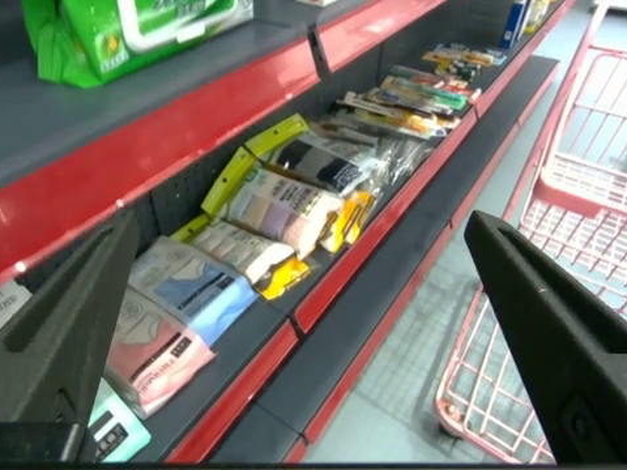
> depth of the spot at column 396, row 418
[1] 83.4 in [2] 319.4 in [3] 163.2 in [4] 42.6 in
[4]
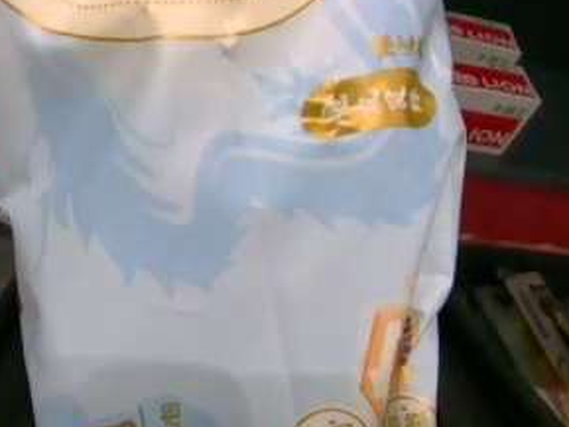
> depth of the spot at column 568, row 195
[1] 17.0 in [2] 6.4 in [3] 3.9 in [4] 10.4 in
[1]
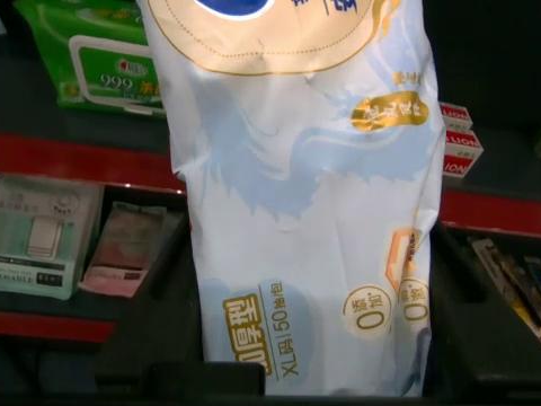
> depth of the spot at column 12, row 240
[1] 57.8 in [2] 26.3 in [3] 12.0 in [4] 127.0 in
[2]
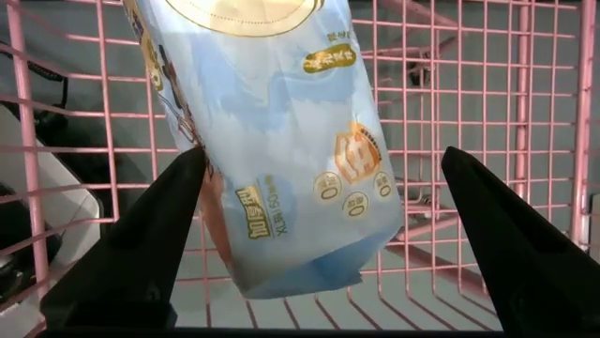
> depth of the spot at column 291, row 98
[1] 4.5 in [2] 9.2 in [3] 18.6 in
[1]
